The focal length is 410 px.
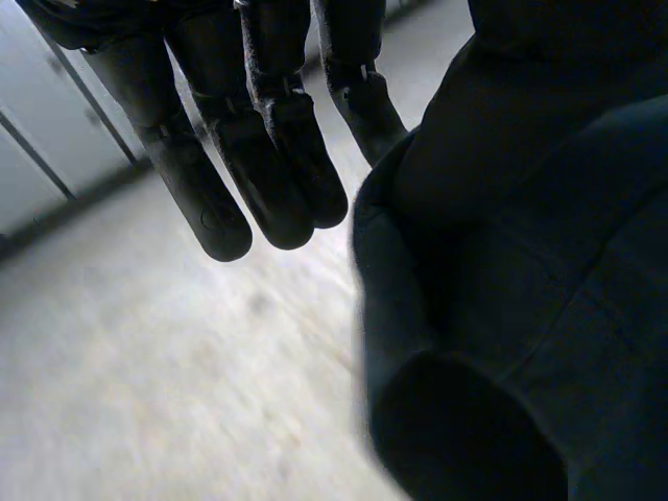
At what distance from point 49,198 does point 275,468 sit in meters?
1.148

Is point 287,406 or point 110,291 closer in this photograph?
point 287,406

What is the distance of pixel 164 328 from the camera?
0.807 meters

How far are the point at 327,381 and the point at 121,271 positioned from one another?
62.8 cm

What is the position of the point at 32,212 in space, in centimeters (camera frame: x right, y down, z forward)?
(-92.5, -12.8, 124.2)

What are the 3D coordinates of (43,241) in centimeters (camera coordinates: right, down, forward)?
(-85.5, -3.6, 119.0)

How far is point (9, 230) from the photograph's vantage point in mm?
1228

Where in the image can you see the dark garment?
[522,262]

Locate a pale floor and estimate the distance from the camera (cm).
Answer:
[158,397], 69.4 cm

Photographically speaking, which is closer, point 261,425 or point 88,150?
point 261,425

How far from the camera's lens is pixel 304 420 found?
59.8 centimetres

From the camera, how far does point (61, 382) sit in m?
0.780

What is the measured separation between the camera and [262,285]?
32.12 inches

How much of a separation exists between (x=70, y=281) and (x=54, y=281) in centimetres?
5.5

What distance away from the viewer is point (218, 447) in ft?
1.978

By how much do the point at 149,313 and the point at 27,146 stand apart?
0.725 m

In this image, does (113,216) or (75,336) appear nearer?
(75,336)

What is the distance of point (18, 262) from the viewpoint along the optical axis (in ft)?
3.739

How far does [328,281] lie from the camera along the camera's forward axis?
0.777m
